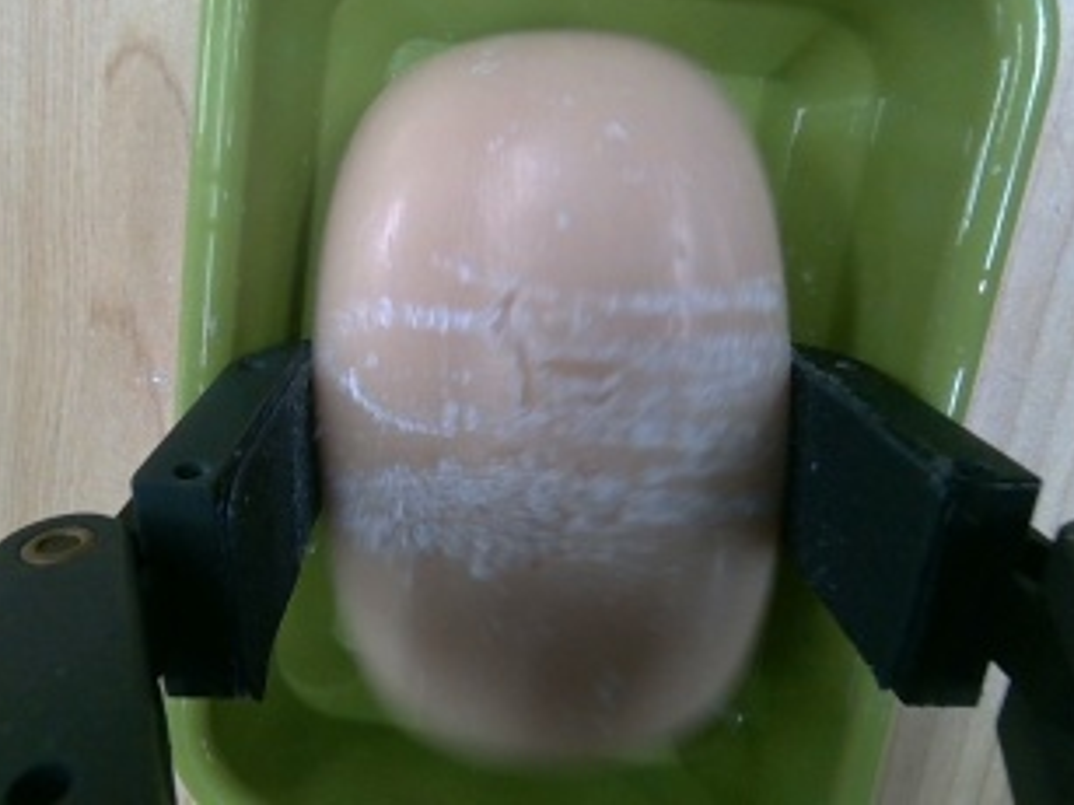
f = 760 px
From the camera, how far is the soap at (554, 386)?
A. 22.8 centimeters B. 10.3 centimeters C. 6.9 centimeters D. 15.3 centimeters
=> C. 6.9 centimeters
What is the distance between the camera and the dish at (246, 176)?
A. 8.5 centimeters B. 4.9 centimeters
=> A. 8.5 centimeters
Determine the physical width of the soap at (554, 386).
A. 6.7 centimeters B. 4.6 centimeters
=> B. 4.6 centimeters
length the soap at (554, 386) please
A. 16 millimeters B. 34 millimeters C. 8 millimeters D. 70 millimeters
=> D. 70 millimeters
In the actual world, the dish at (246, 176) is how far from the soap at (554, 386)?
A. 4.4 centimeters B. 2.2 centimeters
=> A. 4.4 centimeters
